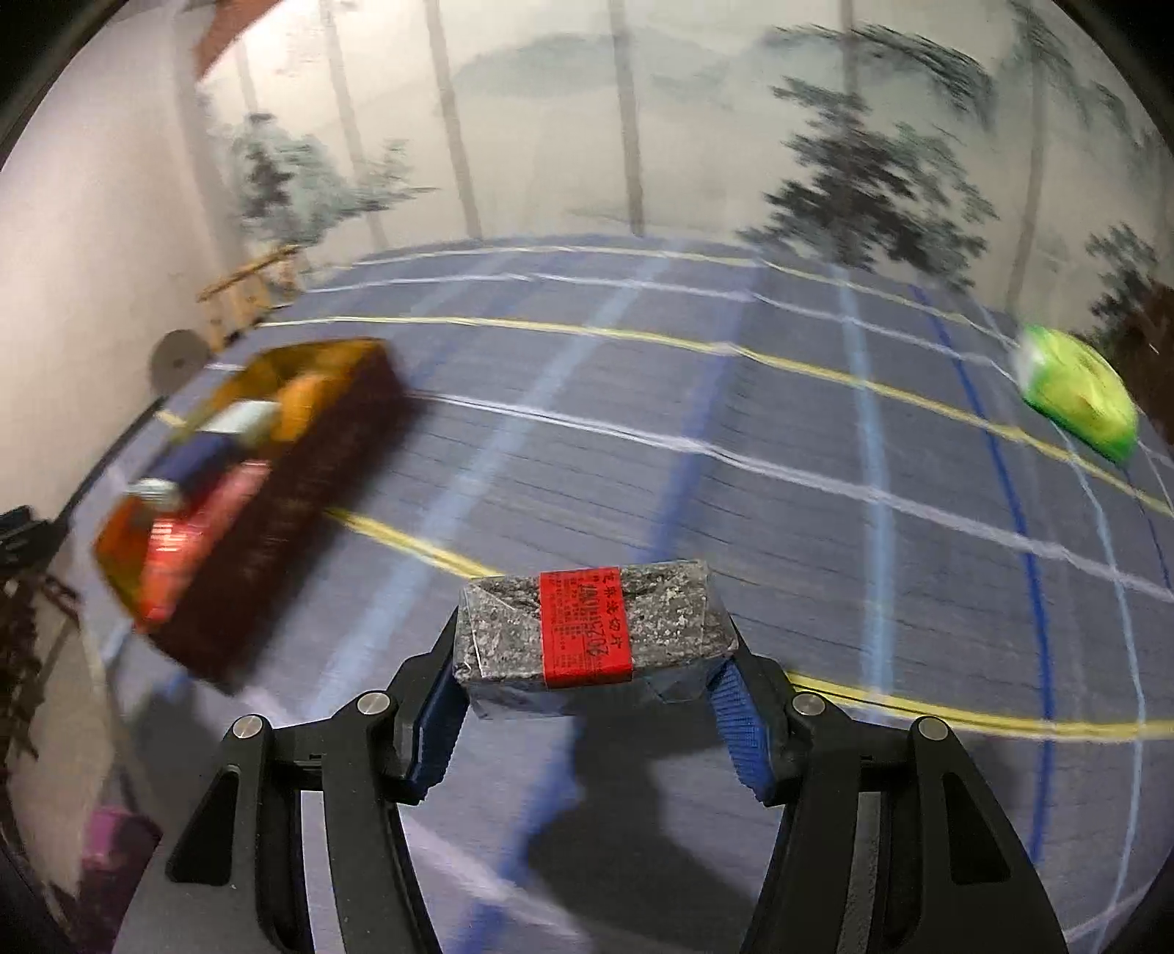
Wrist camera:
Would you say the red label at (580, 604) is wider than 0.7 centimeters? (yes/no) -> yes
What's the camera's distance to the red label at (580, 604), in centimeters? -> It's 9.8 centimeters away.
